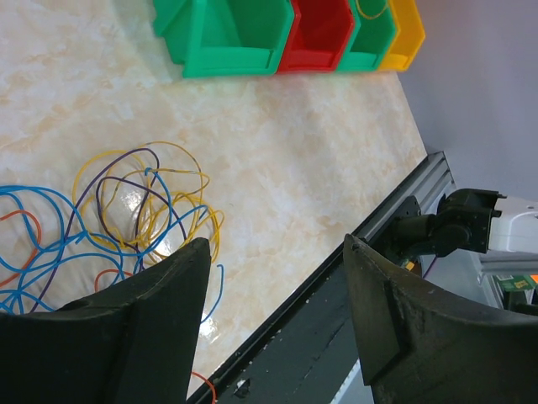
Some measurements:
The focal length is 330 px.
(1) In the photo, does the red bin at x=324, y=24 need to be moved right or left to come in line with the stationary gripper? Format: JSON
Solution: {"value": "left"}
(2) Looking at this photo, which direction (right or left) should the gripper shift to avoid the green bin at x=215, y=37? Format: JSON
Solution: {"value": "right"}
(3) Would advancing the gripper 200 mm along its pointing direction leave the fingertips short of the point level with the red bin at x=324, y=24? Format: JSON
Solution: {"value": true}
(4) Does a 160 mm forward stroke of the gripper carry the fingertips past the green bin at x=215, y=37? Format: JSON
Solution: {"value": false}
